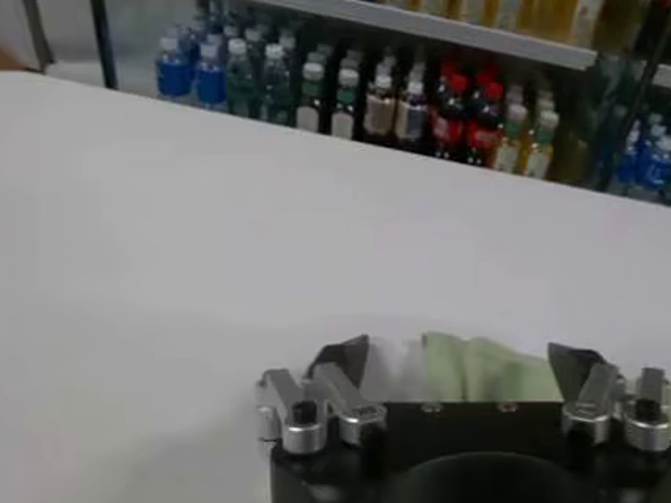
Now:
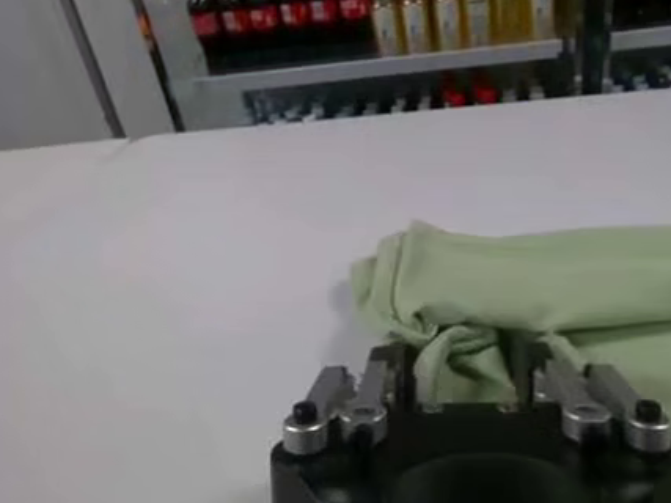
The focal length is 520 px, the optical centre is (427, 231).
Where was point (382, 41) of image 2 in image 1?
out of view
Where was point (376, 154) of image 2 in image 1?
[388, 256]
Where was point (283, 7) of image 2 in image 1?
out of view
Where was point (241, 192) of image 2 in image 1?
[135, 282]
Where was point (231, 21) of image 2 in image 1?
out of view
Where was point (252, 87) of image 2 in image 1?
out of view
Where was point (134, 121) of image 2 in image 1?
out of view
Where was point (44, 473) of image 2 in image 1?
out of view
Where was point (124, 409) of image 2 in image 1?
out of view
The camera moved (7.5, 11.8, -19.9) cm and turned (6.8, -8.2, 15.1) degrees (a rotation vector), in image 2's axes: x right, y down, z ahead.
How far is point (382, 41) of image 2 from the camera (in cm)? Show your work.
Match in image 1: out of view, so can't triangulate
Depth by eye ≈ 122.3 cm
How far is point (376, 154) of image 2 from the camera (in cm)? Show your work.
Match in image 1: (388, 256)
Lens distortion: small
With the camera's turn undone = (388, 256) rotated by (-6.8, 8.2, -15.1) degrees = (478, 318)
Shift in y = 318 − 154 = 164 px
Pixels from centre = 318 − 231 = 87 px
Depth = (focal length × move down − pixels from centre × move ahead) ÷ shift = (520 × 11.8 − 87 × (-19.9)) ÷ 164 = (6136 − (-1731.3)) ÷ 164 = 7867.3 ÷ 164 = 48.0 cm
